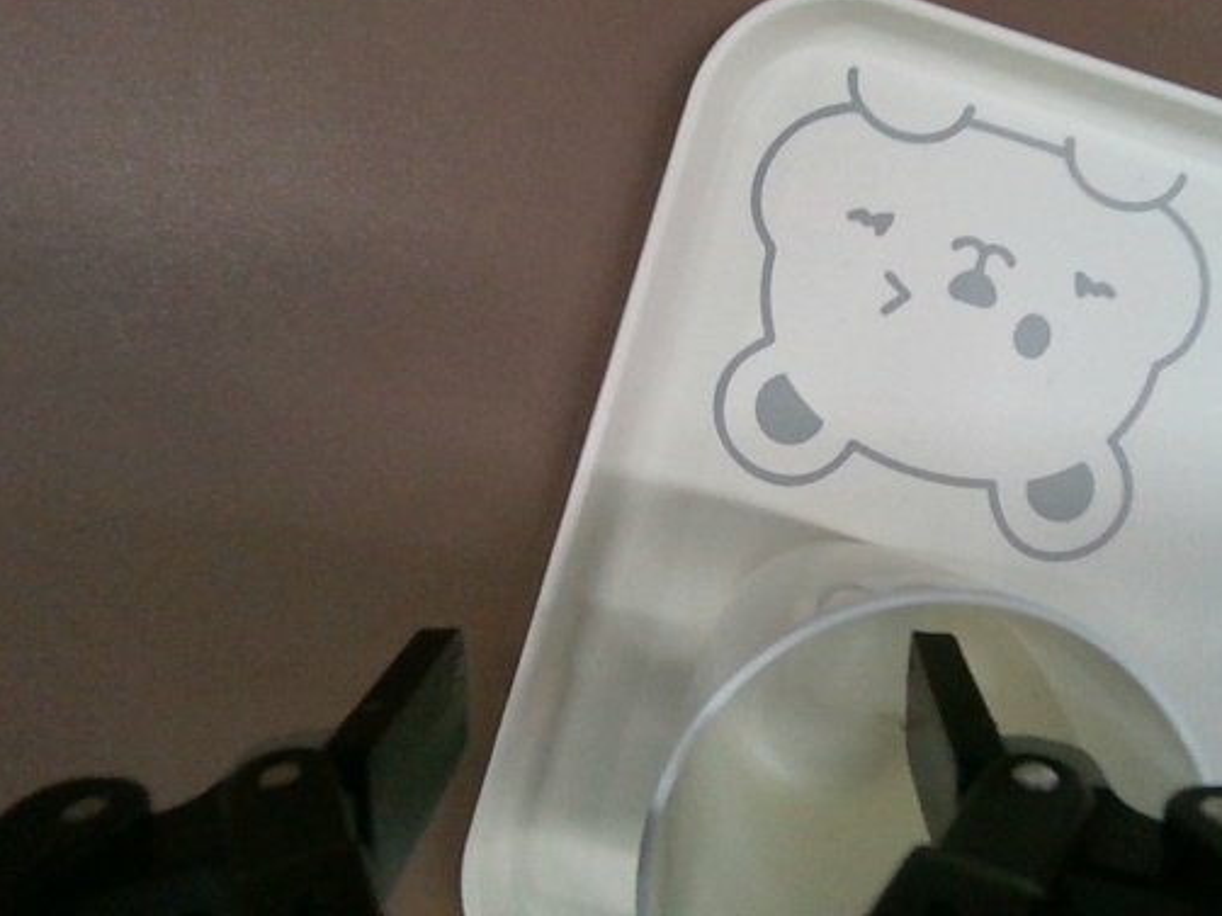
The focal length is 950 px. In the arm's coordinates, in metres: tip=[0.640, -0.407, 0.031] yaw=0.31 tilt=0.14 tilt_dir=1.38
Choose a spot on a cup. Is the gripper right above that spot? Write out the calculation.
Cup: at (810, 773)
Spot straight below the gripper: (684, 699)
Gap right in the picture ≈ 0.025 m
Gap up in the picture ≈ -0.026 m
Picture right, in the arm's axes = (cos(yaw), sin(yaw)) = (cos(0.31), sin(0.31)) = (0.952, 0.305)
Picture up, in the arm's axes = (-sin(yaw), cos(yaw)) = (-0.305, 0.952)
Move = gap right × picture right + gap up × picture up = 0.025 × (0.952, 0.305) + (-0.026) × (-0.305, 0.952) = (0.032, -0.017) m
Goal = tip + move = (0.640, -0.407) + (0.032, -0.017) = (0.672, -0.424) m
Length of the move = √(0.032² + (-0.017)²) = 0.036 m
Lined up (within 0.02 m)? 0.036 ≥ 0.02, so no
